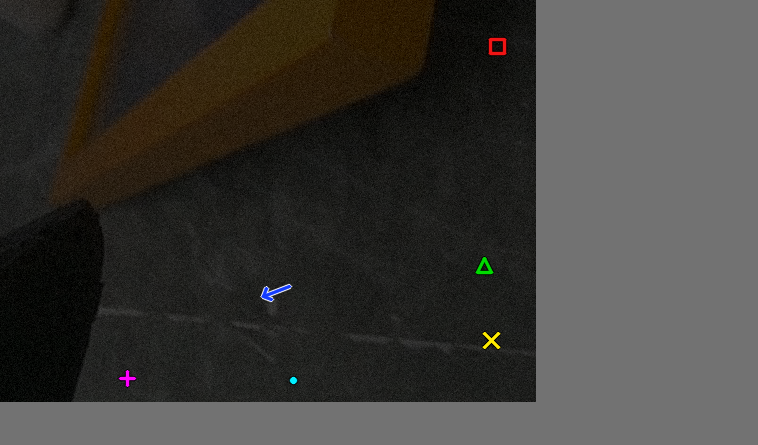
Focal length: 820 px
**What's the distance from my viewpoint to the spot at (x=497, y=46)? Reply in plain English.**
0.315m or so.

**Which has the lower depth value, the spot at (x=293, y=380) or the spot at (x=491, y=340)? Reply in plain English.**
It looks like the spot at (x=491, y=340) is nearer.

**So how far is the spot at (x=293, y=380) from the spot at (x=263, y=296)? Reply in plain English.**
Approximately 0.039m.

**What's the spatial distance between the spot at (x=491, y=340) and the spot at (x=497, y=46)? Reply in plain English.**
0.115m

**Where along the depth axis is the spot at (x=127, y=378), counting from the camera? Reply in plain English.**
The camera is 0.398m from the spot at (x=127, y=378).

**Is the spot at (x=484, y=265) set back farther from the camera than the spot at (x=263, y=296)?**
no

